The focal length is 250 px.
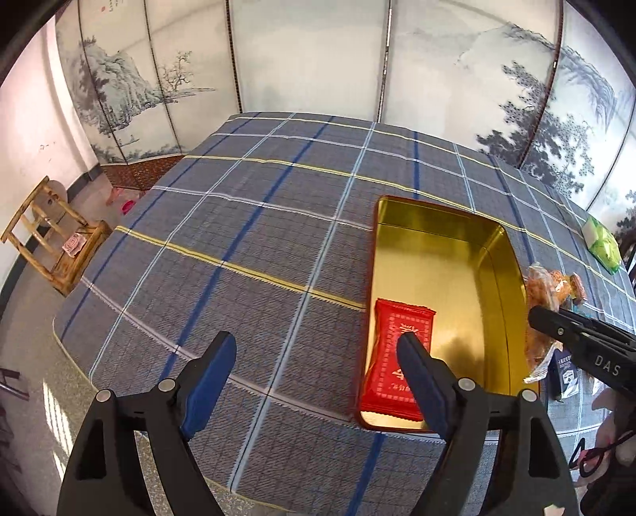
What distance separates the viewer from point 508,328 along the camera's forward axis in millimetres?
208

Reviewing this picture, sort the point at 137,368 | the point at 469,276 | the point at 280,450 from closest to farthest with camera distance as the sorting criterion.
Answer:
the point at 280,450 → the point at 137,368 → the point at 469,276

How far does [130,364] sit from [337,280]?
24.8cm

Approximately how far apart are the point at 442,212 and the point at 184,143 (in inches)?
49.32

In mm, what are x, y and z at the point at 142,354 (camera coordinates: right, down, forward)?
(-186, 91, 201)

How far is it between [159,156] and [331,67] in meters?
1.080

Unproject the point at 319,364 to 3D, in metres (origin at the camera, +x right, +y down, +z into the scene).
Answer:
(0.003, 0.084, 0.207)

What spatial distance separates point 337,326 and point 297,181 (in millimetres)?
235

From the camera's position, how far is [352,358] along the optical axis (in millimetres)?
210

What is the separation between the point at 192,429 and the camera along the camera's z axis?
58 millimetres

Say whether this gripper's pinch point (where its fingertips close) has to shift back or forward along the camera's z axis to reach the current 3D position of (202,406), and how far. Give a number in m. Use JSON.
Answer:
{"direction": "back", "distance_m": 0.062}

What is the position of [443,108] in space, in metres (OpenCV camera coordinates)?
(0.373, -0.475, 0.533)

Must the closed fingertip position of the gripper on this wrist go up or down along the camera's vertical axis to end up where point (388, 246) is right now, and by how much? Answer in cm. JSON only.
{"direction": "up", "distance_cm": 6.3}

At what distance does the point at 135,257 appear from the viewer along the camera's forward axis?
277 millimetres

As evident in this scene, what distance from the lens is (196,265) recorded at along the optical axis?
268mm

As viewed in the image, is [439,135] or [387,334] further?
[439,135]

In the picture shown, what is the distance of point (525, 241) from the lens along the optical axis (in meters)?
0.296

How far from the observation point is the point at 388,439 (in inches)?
6.47

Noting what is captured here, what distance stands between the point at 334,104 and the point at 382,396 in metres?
0.787

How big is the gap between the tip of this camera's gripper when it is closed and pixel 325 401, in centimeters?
9.6

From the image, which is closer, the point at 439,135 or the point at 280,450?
the point at 280,450

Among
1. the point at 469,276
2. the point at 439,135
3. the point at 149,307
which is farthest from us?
the point at 439,135

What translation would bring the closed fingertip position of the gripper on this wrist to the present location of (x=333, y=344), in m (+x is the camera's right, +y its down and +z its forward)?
(0.016, 0.034, 0.086)

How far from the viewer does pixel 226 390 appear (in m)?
0.190

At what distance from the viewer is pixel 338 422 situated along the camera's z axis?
0.176m

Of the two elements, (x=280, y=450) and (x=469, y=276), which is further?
(x=469, y=276)

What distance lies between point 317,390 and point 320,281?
111 mm
